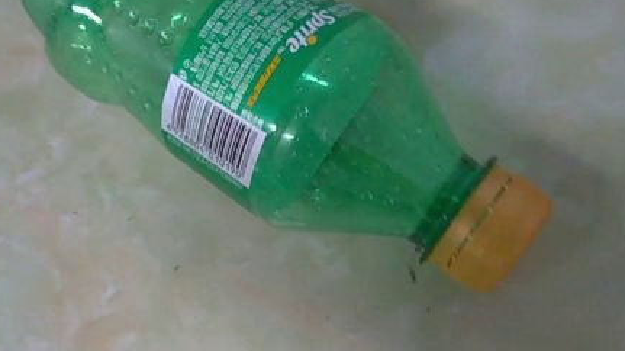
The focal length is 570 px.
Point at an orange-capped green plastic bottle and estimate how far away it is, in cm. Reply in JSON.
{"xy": [277, 89], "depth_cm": 13.1}
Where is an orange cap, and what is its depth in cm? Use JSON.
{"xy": [506, 212], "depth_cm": 12.8}
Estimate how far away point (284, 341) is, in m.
0.176
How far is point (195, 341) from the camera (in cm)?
18.7
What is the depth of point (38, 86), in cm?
24.1
